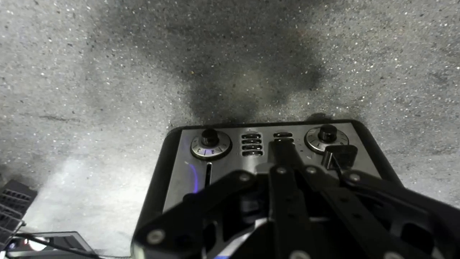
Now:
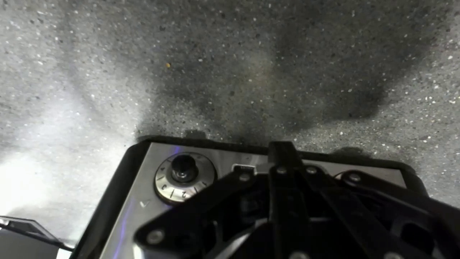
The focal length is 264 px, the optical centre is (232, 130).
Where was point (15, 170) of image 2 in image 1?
[71, 178]
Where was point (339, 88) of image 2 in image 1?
[299, 71]
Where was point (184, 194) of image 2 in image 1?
[212, 152]
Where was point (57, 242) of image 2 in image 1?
[93, 254]
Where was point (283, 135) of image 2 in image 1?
[271, 111]
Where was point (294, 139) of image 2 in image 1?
[279, 113]
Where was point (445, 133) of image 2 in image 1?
[372, 92]
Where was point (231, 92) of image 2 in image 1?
[233, 84]
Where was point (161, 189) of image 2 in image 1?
[197, 151]
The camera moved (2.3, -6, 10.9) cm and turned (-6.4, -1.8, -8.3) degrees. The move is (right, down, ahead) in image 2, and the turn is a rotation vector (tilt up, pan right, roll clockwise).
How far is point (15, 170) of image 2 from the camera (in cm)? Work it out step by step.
Match in image 1: (71, 178)
Lens distortion: small
Without the rotation = (71, 178) rotated by (6.4, 1.8, 8.3) degrees = (81, 125)
Disparity in x = 81 − 15 = 66 px
Pixels from centre = 81 − 232 = -151 px
Depth = (focal length × move right − pixels from centre × move ahead) / disparity = (264 × 2.3 − (-151) × 10.9) / 66 = (607.2 − (-1645.9)) / 66 = 2253.1 / 66 = 34.1 cm
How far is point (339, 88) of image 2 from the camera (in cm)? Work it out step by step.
Match in image 1: (299, 71)
Lens distortion: small
Without the rotation = (299, 71) rotated by (6.4, 1.8, 8.3) degrees = (320, 50)
Disparity in y = 50 − 88 = -38 px
Pixels from centre = 50 − 130 = -80 px
Depth = (focal length × move down − pixels from centre × move ahead) / disparity = (264 × (-6) − (-80) × 10.9) / (-38) = (-1584 − (-872)) / (-38) = -712 / (-38) = 18.7 cm
